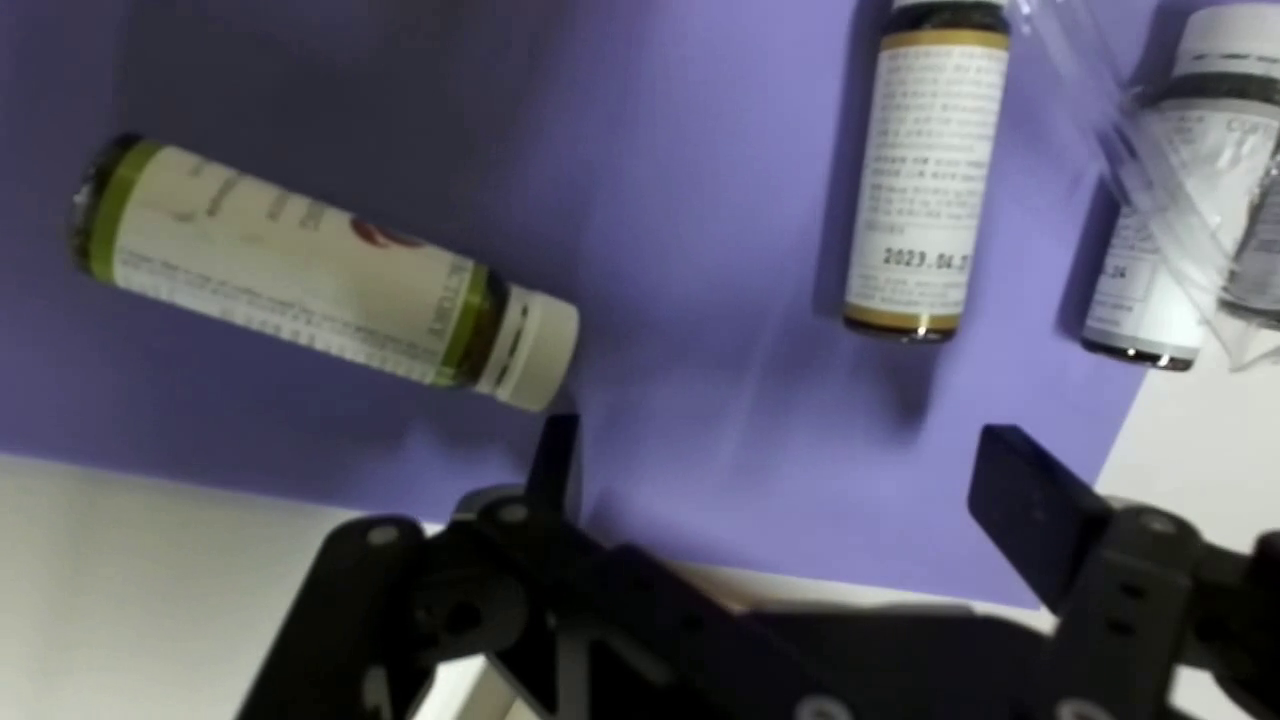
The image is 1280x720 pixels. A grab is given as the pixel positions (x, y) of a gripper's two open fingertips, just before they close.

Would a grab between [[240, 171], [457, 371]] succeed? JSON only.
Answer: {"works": false, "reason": "too_narrow"}

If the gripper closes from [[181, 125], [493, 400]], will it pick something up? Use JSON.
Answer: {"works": false, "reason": "too_narrow"}

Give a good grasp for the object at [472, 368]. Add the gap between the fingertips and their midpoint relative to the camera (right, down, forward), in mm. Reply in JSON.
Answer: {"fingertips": [[317, 390], [397, 158]], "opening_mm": 46, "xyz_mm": [-53, -16, 136]}

